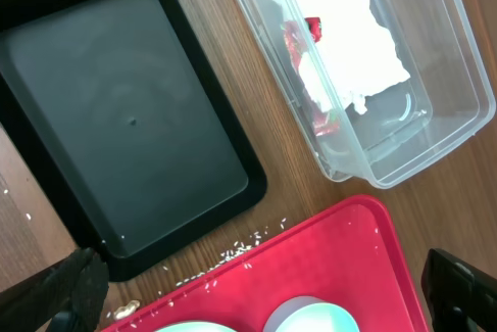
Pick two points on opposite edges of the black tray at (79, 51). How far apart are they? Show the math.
Physical span: about 20.2 cm
Edges: (24, 157), (202, 51)
Span in the image = sqrt((202 - 24)^2 + (157 - 51)^2) = 207 px
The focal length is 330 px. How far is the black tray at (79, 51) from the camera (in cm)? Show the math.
Distance from the camera = focal length * physical span / span in the image = 330 * 20.2 / 207 = 32.2 cm
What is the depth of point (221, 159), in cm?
37.5
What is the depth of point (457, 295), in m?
0.078
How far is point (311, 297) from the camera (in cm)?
39.8
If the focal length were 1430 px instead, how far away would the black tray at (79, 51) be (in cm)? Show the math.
Distance from the camera = focal length * physical span / span in the image = 1430 * 20.2 / 207 = 139.5 cm
